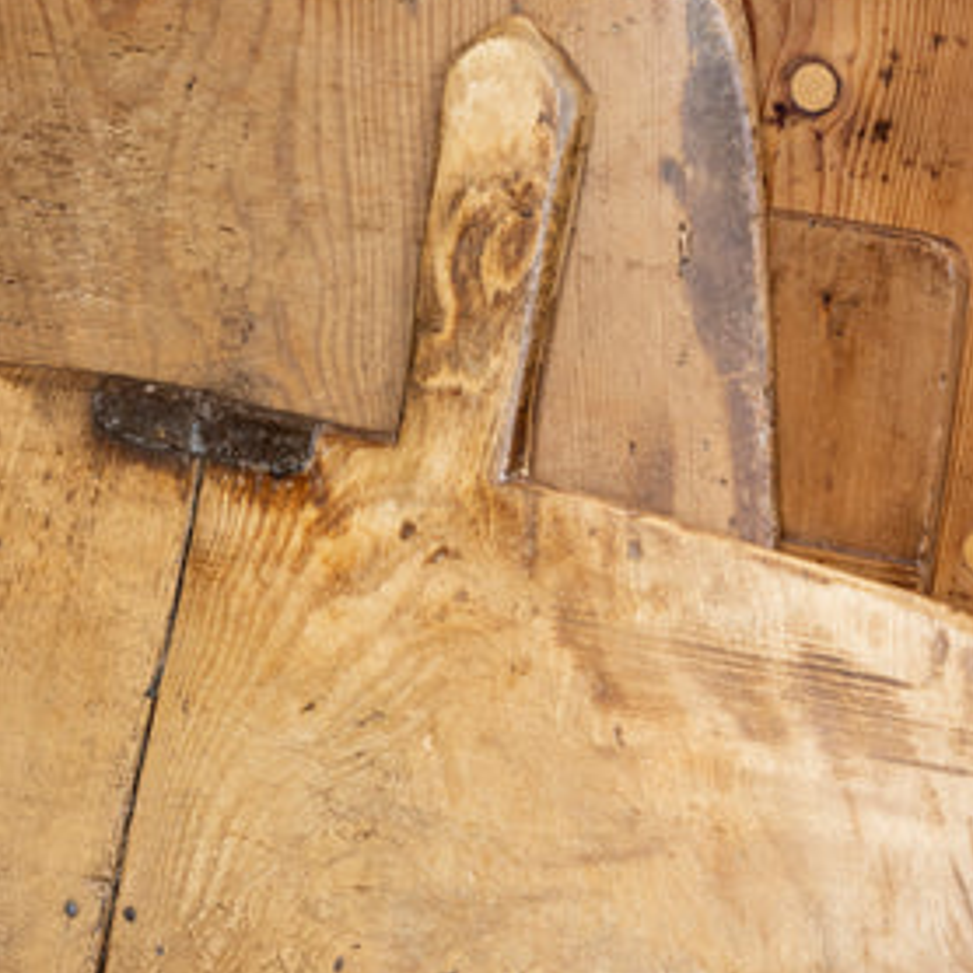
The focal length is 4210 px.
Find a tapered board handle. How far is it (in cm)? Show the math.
Pixel: (491, 253)
Opposite edges: (456, 488), (526, 22)
Apparent size = √((526 − 456)² + (488 − 22)²) = 471 px
Real size ≈ 13.5 cm
Depth = focal length × real size ÷ apparent size = 4210 × 13.5 ÷ 471 = 120.7 cm
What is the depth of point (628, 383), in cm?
123.0
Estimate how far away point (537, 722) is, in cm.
120.2
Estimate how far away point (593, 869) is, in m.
1.199
